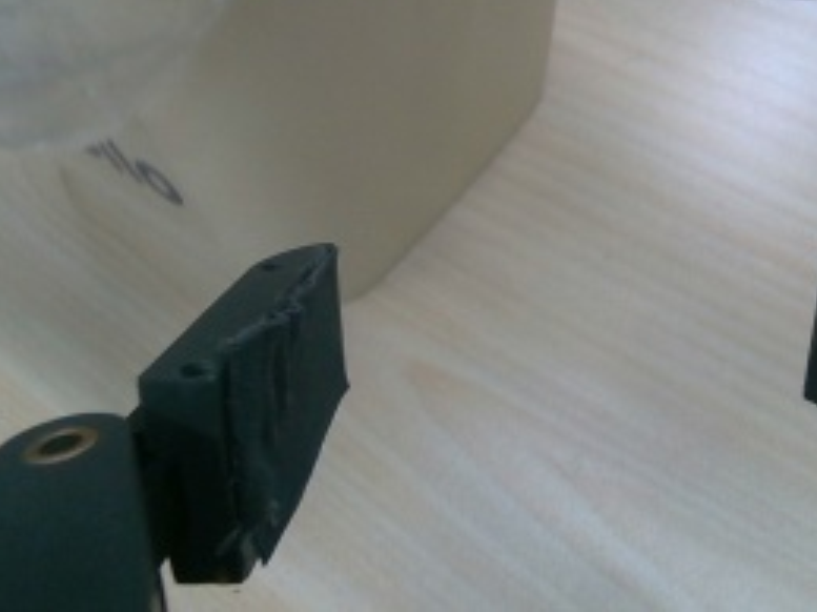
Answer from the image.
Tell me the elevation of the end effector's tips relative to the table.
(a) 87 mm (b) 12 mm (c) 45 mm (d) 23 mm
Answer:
a
